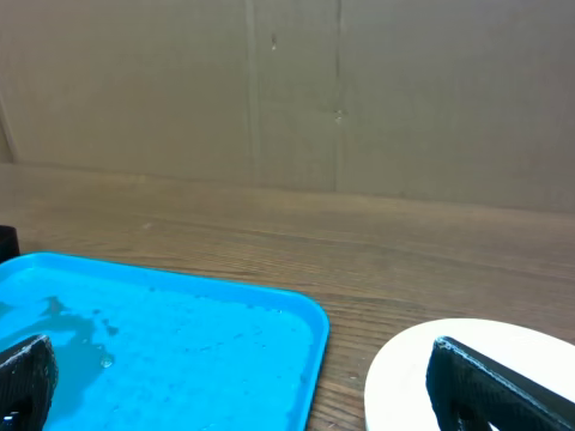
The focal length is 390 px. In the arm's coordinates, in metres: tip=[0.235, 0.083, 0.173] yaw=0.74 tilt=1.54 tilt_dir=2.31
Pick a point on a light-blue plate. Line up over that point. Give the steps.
Light-blue plate: at (188, 351)
Spot straight below the gripper: below the picture
Offset right in the picture ≈ -0.061 m
Offset up in the picture ≈ 0.185 m
Picture right, in the arm's axes = (cos(yaw), sin(yaw)) = (cos(0.74), sin(0.74)) = (0.738, 0.674)
Picture up, in the arm's axes = (-sin(yaw), cos(yaw)) = (-0.674, 0.738)
Move = offset right · picture right + offset up · picture up = -0.061 · (0.738, 0.674) + 0.185 · (-0.674, 0.738) = (-0.170, 0.095) m
Target = tip + move = (0.235, 0.083) + (-0.170, 0.095) = (0.065, 0.178) m
Distance to move = √((-0.170)² + 0.095²) = 0.195 m
Lined up before the move (within 0.02 m)? 0.195 ≥ 0.02, so no
